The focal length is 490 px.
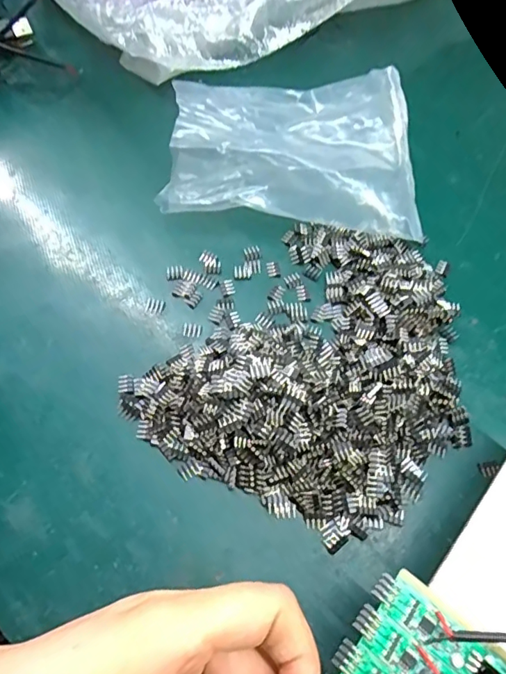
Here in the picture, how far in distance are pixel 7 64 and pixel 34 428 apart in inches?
10.99

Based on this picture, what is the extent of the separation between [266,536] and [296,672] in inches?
2.66

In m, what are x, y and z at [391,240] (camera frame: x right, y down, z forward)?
(0.084, -0.058, 0.296)

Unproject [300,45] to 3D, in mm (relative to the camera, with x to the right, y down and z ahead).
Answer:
(38, -233, 391)

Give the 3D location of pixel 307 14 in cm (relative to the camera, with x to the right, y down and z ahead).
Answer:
(3.8, -22.3, 33.8)

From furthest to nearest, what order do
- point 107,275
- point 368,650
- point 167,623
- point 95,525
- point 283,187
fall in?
point 283,187
point 107,275
point 95,525
point 368,650
point 167,623

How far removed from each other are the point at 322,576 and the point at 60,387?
0.515ft

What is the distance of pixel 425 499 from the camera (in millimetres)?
233

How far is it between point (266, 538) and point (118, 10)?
344 millimetres

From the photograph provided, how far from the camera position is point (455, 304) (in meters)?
0.282

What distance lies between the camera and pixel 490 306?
0.937ft

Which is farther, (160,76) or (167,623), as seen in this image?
(160,76)

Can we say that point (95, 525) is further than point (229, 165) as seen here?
No

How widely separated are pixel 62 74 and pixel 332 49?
217 millimetres

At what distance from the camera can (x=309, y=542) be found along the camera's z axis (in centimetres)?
22.2

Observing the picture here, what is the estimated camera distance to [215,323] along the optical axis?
0.271 m

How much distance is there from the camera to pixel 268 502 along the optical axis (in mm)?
227

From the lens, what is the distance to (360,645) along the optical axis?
175 millimetres

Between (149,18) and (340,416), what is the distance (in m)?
0.292

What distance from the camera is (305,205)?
1.010ft

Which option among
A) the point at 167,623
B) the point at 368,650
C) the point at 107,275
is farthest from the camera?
the point at 107,275

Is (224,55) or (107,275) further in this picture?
(224,55)

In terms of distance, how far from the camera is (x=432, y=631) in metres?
0.177
